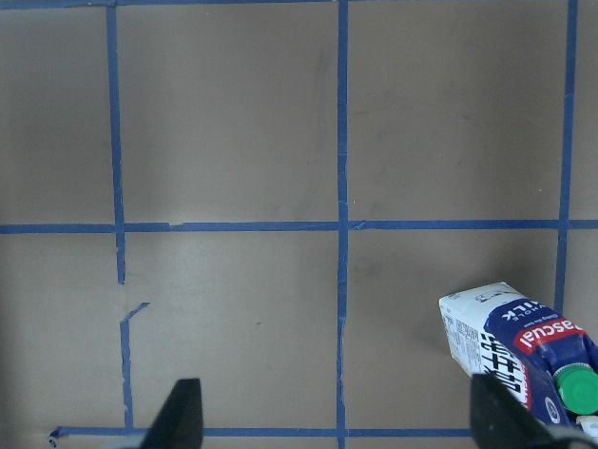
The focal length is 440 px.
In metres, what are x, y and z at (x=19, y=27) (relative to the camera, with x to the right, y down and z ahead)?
(-0.295, -0.208, 0.462)

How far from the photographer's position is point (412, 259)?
0.478 metres

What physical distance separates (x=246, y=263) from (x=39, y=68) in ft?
0.990

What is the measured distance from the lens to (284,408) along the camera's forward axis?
0.500 metres

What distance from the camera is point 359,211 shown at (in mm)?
473

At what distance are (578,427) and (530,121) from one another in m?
0.300

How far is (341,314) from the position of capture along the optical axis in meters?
0.487

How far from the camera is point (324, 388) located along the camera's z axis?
49.6cm

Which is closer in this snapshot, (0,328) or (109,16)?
(109,16)

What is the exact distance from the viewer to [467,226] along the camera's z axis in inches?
18.58

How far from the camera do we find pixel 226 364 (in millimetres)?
497

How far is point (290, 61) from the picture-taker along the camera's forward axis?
0.458m

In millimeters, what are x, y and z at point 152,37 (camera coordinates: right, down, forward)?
(-153, -196, 460)

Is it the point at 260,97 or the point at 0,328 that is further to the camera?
the point at 0,328

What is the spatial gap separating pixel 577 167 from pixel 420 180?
166mm

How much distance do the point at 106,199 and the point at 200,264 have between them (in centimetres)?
12.3

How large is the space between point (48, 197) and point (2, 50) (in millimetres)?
161

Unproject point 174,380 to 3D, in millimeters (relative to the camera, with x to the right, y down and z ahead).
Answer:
(-141, 176, 500)

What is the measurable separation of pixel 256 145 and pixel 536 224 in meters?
0.313

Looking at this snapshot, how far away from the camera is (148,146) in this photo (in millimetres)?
473
